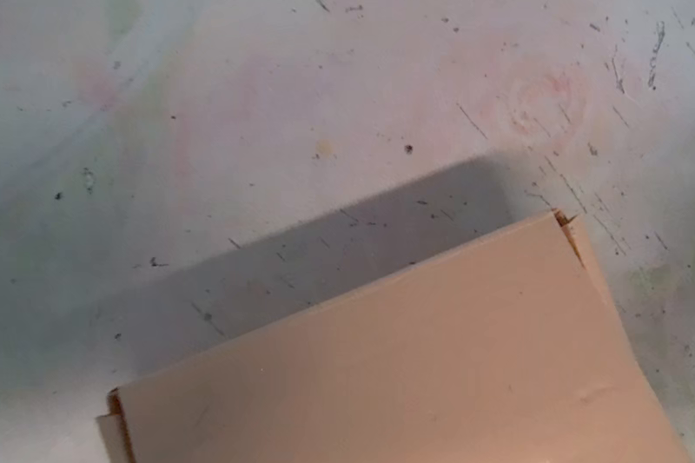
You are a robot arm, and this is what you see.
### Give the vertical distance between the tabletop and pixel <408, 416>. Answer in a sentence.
Its height is 2.1 inches.

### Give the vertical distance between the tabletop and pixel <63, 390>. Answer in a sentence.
It's 0.0 inches up.

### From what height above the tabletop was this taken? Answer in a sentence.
It's 8.5 inches up.

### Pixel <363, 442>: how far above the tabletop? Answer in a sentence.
It's 2.1 inches up.

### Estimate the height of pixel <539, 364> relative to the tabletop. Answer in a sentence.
It's 2.1 inches up.

